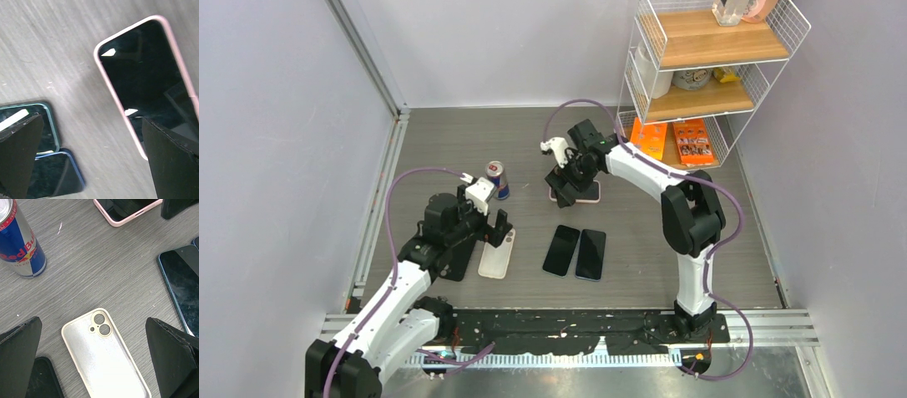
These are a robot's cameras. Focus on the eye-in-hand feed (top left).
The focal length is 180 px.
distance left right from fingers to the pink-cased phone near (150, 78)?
I'd say 6.1 centimetres to the right.
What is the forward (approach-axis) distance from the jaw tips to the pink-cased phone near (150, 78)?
Roughly 5.5 centimetres.
